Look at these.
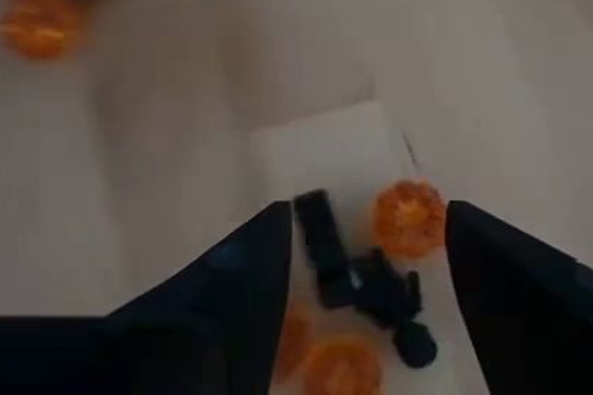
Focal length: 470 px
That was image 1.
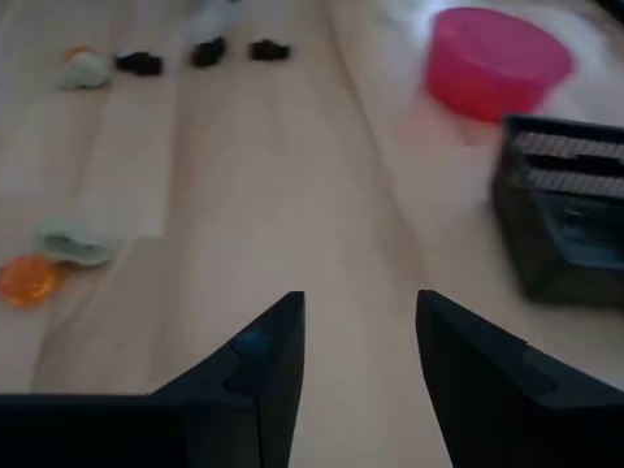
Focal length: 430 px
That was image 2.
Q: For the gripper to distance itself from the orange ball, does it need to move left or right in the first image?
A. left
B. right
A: A.
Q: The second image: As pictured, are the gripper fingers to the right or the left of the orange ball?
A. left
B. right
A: B.
